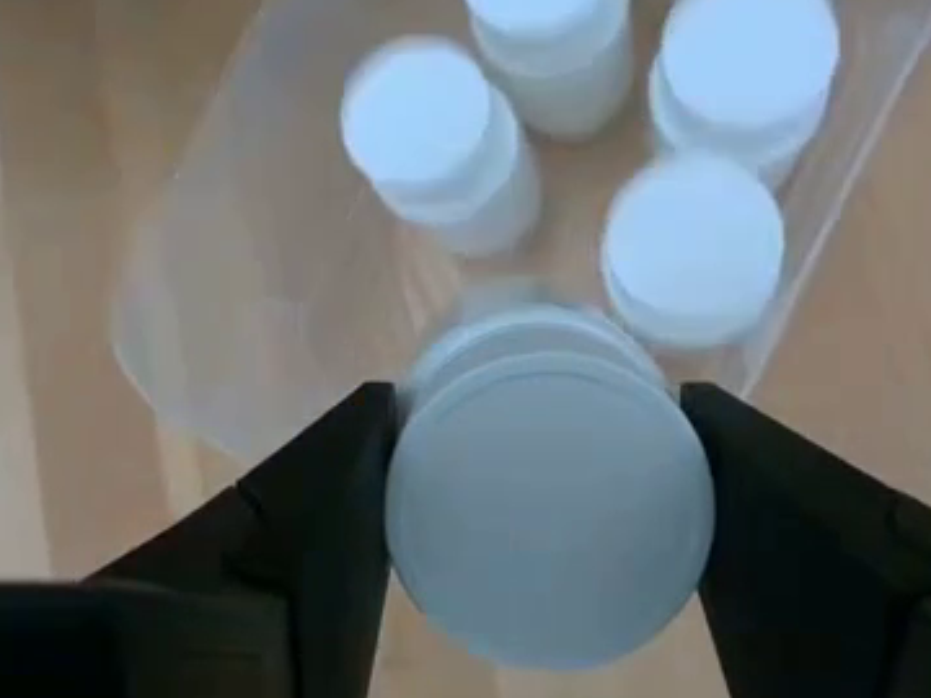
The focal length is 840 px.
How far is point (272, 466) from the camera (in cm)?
7.9
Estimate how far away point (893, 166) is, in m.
0.231
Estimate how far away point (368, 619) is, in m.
0.087
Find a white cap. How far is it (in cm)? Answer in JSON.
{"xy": [694, 228], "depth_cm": 17.2}
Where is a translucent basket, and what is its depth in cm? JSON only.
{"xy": [290, 293], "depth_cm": 27.0}
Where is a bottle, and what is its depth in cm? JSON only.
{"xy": [440, 156], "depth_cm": 18.9}
